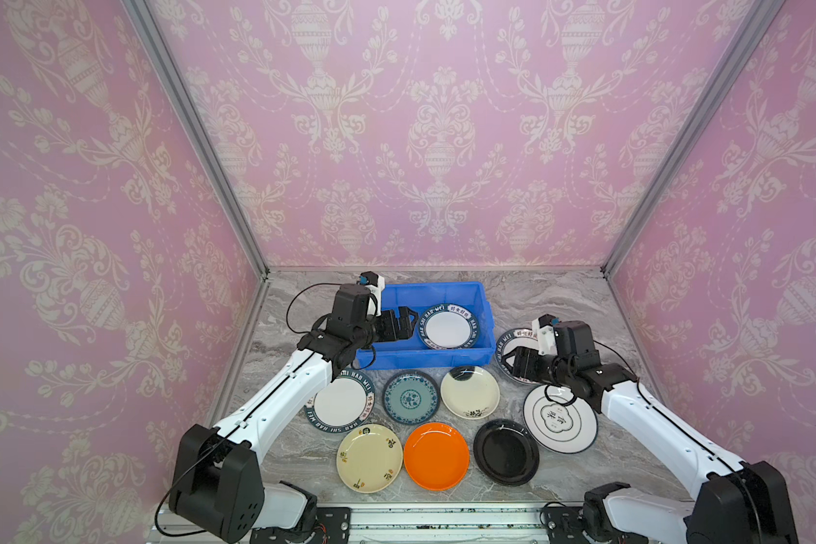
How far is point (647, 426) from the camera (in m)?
0.51
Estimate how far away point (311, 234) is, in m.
1.17
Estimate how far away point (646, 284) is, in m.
1.08
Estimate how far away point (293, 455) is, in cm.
85.4
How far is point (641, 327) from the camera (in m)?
1.10
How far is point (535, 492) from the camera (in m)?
0.80
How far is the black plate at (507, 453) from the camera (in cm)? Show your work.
Opposite edges: (473, 453), (541, 453)
True size ~ 15.5 cm
Apparent size = 541 - 473 = 68 px
Focal length ~ 360 px
Distance from the camera = focal length * true size / apparent size = 360 * 15.5 / 68 = 82.1 cm
